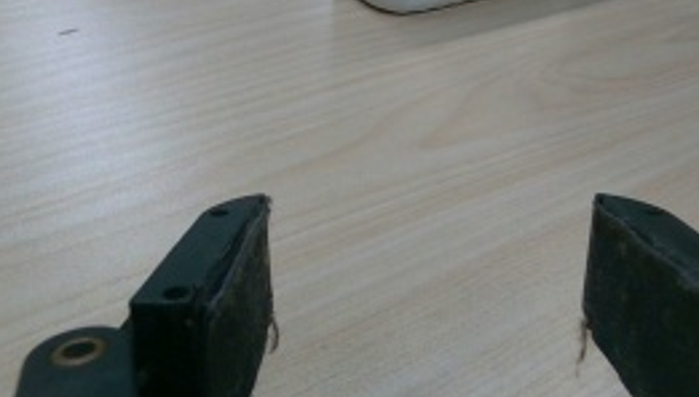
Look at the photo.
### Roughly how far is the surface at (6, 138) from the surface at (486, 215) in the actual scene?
Close to 6.5 inches.

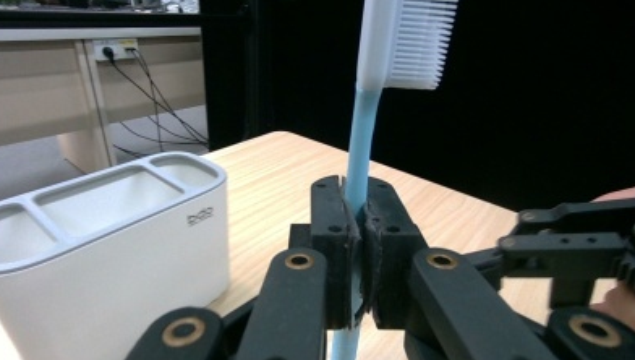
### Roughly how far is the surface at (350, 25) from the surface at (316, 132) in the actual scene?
Close to 16.7 inches.

